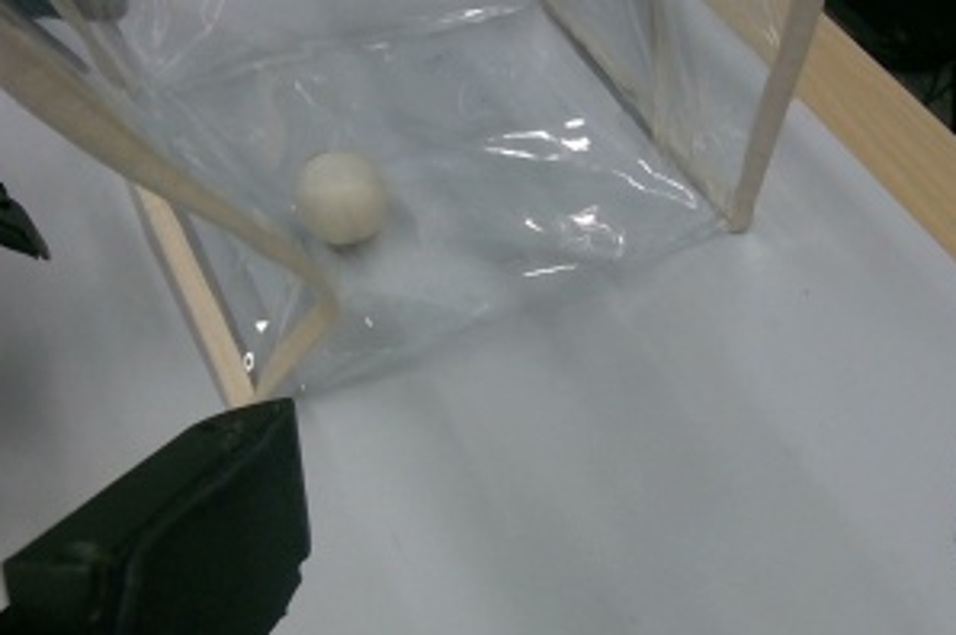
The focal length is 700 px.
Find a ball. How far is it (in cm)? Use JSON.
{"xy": [341, 197], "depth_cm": 30.6}
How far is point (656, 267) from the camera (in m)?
0.33
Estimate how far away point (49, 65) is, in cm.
13.4
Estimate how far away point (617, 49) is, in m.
0.40
